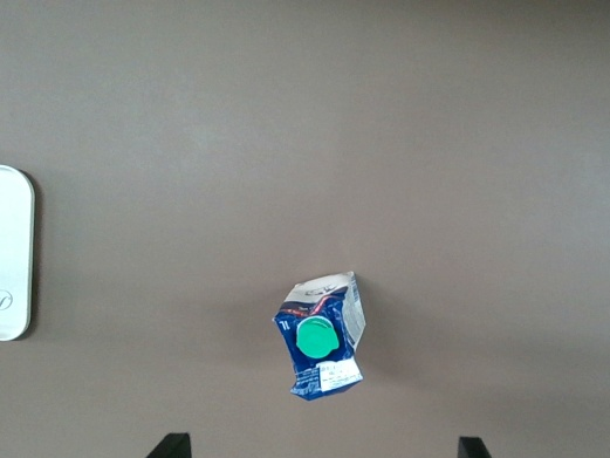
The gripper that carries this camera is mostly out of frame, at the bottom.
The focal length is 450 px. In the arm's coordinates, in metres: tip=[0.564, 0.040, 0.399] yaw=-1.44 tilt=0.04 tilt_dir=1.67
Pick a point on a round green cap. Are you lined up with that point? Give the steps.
Round green cap: at (315, 333)
Going straight down, the gripper lands at: (360, 298)
Error right in the image ~ -0.031 m
Error up in the image ~ -0.003 m
Image right, in the arm's axes = (cos(yaw), sin(yaw)) = (cos(-1.44), sin(-1.44)) = (0.130, -0.991)
Image up, in the arm's axes = (-sin(yaw), cos(yaw)) = (0.991, 0.130)
Move = error right * image right + error up * image up = -0.031 * (0.130, -0.991) + (-0.003) * (0.991, 0.130) = (-0.007, 0.030) m
Target = tip + move = (0.564, 0.040) + (-0.007, 0.030) = (0.557, 0.070) m
Distance to move = sqrt((-0.007)**2 + 0.030**2) = 0.031 m
Lined up (within 0.02 m)? 0.031 >= 0.02, so no
